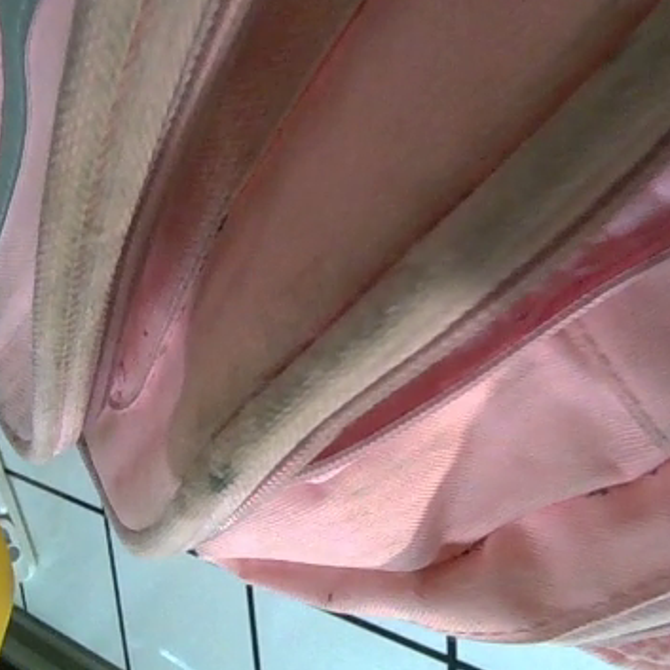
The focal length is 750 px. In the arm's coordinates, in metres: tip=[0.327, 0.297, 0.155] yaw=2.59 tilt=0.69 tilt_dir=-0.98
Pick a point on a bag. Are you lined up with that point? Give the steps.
Bag: pixel (448, 295)
Where the gripper would land if lowered straight down: (535, 406)
Gap right in the image: about 0.002 m
Gap up in the image: about 0.028 m
Image right, in the arm's axes = (cos(yaw), sin(yaw)) = (cos(2.59), sin(2.59)) = (-0.852, 0.524)
Image up, in the arm's axes = (-sin(yaw), cos(yaw)) = (-0.524, -0.852)
Move = gap right * image right + gap up * image up = 0.002 * (-0.852, 0.524) + 0.028 * (-0.524, -0.852) = (-0.016, -0.023) m
Target = tip + move = (0.327, 0.297) + (-0.016, -0.023) = (0.311, 0.274) m
Length of the move = sqrt((-0.016)^2 + (-0.023)^2) = 0.028 m
Lined up (within 0.02 m)? 0.028 >= 0.02, so no
